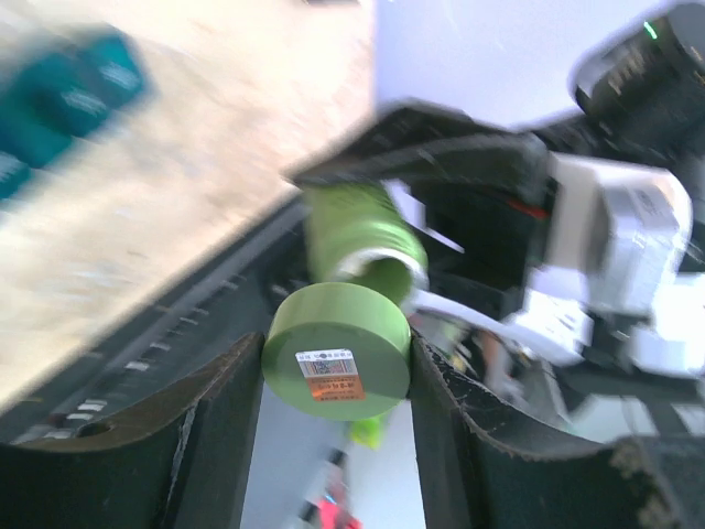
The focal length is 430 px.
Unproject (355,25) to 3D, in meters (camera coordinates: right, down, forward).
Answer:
(-0.006, -0.310, 0.545)

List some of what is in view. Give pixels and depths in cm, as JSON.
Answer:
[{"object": "green cap", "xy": [336, 357], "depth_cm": 13.3}, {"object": "pill organiser", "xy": [67, 87], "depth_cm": 21.6}]

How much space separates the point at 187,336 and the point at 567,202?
315 millimetres

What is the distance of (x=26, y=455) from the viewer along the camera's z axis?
4.2cm

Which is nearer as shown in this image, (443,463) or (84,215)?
(443,463)

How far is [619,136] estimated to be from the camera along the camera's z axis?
0.23 m

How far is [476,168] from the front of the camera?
0.20 metres

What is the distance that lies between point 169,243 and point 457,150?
240 millimetres

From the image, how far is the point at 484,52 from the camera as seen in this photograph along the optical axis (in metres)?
0.61

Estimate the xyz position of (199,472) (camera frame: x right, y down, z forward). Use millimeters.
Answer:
(-32, 40, 84)

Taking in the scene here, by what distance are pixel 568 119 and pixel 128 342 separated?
340 mm

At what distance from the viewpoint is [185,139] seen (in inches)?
12.88

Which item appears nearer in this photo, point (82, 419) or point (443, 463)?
point (443, 463)

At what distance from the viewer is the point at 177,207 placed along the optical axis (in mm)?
335

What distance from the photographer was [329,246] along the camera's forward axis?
18.6 cm

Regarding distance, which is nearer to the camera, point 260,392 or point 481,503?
point 481,503

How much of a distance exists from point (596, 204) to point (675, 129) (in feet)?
0.27

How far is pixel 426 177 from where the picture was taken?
210 millimetres
